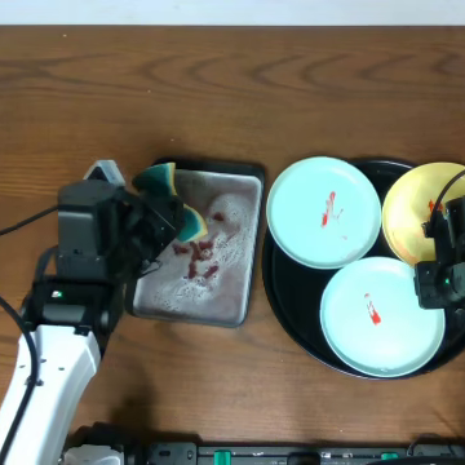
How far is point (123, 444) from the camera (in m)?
0.678
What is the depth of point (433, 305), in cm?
80.2
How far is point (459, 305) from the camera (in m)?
0.805
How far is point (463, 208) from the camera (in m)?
0.720
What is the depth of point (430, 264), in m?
0.811
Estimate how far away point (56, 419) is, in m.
0.489
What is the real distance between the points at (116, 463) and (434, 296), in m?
0.456
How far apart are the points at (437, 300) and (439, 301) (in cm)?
0.4
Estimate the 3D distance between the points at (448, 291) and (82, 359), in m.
0.475
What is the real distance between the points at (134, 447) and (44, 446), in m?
0.254
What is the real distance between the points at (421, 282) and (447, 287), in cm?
4.2
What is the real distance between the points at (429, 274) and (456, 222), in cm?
10.7
